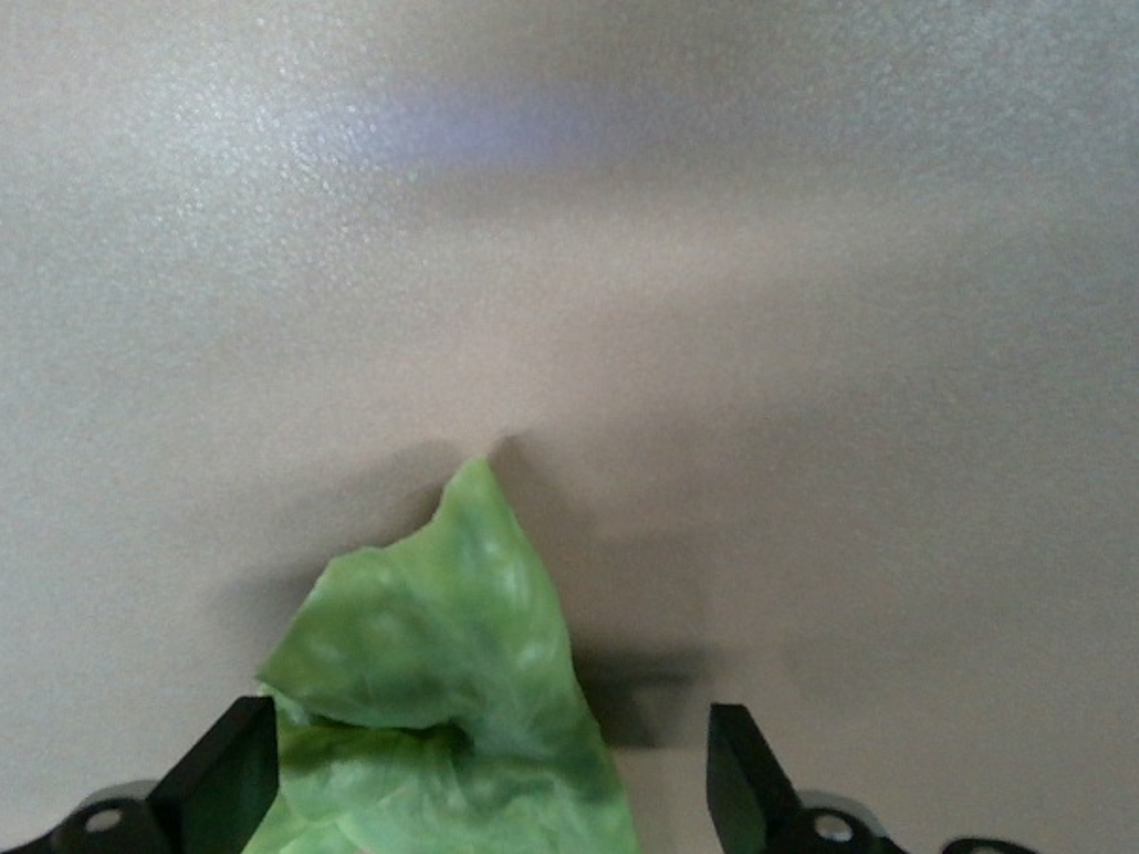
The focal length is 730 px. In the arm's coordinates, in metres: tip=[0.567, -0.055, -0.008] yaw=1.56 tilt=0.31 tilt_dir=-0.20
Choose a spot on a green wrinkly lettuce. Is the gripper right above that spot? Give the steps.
Green wrinkly lettuce: pixel (444, 751)
Spot straight below the gripper: (494, 738)
Offset right in the image ≈ -0.008 m
Offset up in the image ≈ 0.010 m
Image right, in the arm's axes = (cos(yaw), sin(yaw)) = (cos(1.56), sin(1.56)) = (0.011, 1.000)
Image up, in the arm's axes = (-sin(yaw), cos(yaw)) = (-1.000, 0.011)
Move = offset right × image right + offset up × image up = -0.008 × (0.011, 1.000) + 0.010 × (-1.000, 0.011) = (-0.010, -0.008) m
Goal = tip + move = (0.567, -0.055) + (-0.010, -0.008) = (0.557, -0.063) m
Length of the move = √((-0.010)² + (-0.008)²) = 0.013 m
Lined up (within 0.02 m)? 0.013 < 0.02, so yes
